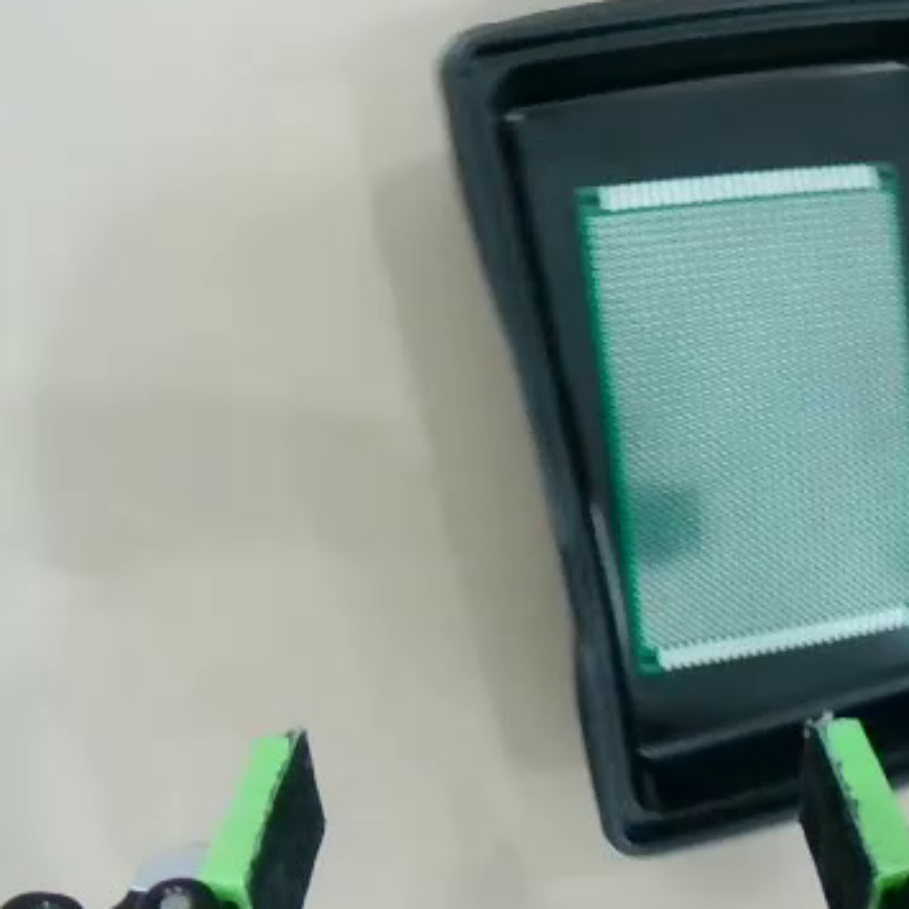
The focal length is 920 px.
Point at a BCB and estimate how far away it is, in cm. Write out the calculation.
Position in the image: (757, 414)
Edge pixels: (734, 174), (790, 651)
Size in pixels = √((790 - 734)² + (651 - 174)²) = 480 px
Real size ≈ 12.2 cm
Distance from the camera = focal length × real size / size in pixels = 920 × 12.2 / 480 = 23.4 cm
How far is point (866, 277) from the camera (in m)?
0.218
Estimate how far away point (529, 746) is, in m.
0.233
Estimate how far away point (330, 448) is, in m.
0.215
